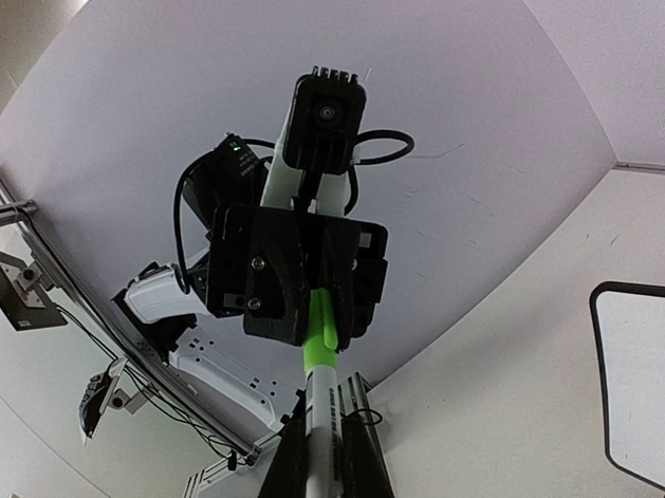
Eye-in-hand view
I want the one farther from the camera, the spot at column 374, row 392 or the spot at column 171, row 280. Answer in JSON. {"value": "spot at column 374, row 392"}
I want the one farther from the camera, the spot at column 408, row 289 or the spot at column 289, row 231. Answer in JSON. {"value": "spot at column 408, row 289"}
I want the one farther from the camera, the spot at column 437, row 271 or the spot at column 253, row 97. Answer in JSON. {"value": "spot at column 437, row 271"}
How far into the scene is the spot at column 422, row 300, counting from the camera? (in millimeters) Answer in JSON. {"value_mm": 673}
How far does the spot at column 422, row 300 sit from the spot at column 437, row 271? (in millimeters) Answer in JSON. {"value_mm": 63}
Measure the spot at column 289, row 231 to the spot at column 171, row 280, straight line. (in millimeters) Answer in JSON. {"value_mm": 260}
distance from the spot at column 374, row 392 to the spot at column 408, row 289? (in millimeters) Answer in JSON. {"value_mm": 210}
